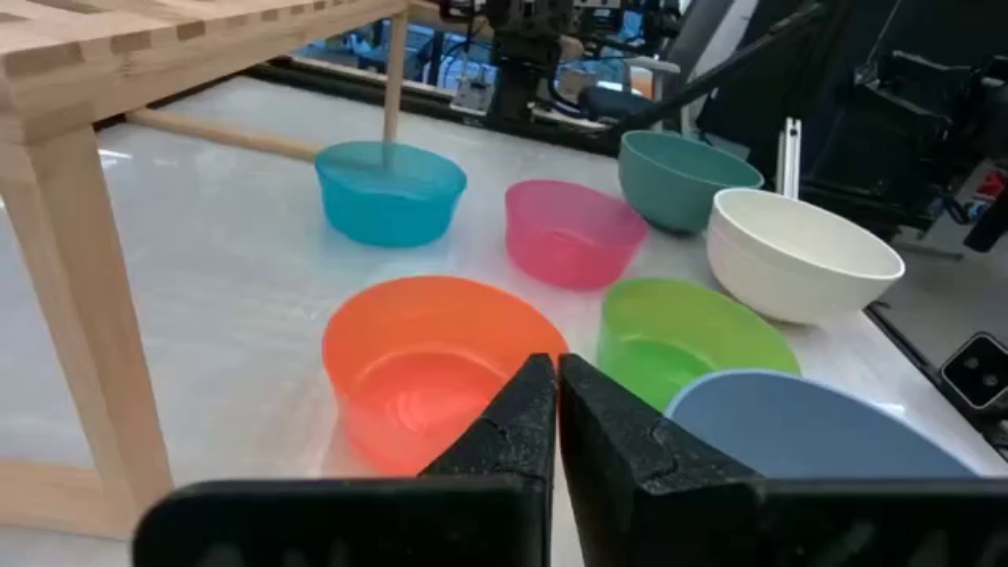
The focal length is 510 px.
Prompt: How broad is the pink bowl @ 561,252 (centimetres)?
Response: 10.2

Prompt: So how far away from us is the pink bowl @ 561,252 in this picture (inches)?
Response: 15.1

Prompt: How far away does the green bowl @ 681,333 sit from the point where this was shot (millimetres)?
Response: 357

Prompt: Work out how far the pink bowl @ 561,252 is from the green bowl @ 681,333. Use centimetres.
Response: 10.3

